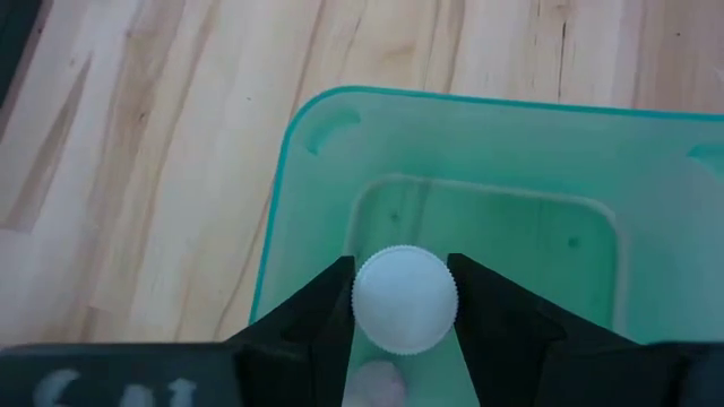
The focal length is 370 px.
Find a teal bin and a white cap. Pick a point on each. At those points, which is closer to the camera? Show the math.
Teal bin: pixel (569, 192), depth ≈ 15.0 cm
White cap: pixel (403, 288), depth ≈ 9.0 cm
Comparison: 9.0 < 15.0
Answer: white cap
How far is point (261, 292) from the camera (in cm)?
9.8
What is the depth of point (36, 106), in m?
0.208
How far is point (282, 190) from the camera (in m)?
0.101
